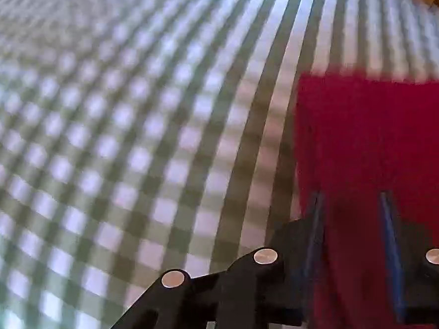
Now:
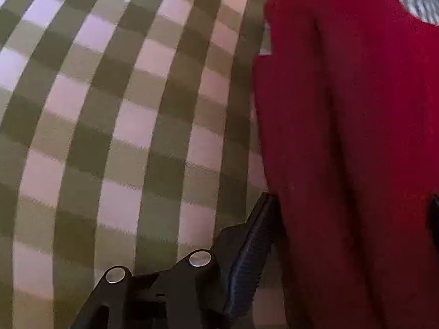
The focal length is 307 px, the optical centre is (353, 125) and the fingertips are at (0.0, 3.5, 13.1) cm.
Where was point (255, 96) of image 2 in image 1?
[297, 162]
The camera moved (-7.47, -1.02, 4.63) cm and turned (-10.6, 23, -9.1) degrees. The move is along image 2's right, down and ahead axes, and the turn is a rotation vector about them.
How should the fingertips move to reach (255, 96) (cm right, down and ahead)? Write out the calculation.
Match in image 1: (297, 162)
Lens distortion: small
Corrected for the turn = (297, 162) rotated by (10.6, -23, 9.1) degrees = (150, 84)
Parallax in x = 150 - 255 = -105 px
Pixels from centre = 150 - 353 = -203 px
Depth = (focal length * move right - pixels from centre * move ahead) / parallax = (307 * (-7.47) - (-203) * 4.63) / (-105) = (-2293.29 - (-939.89)) / (-105) = -1353.4 / (-105) = 12.9 cm
Right of the camera ~ -4.3 cm
Down from the camera ~ -1.3 cm
Offset = (right, down, depth) - fingertips = (-4.3, -1.3, 12.9) - (0.0, 3.5, 13.1) = (-4.3, -4.8, -0.2) cm
Would the fingertips close on that exact spot? no
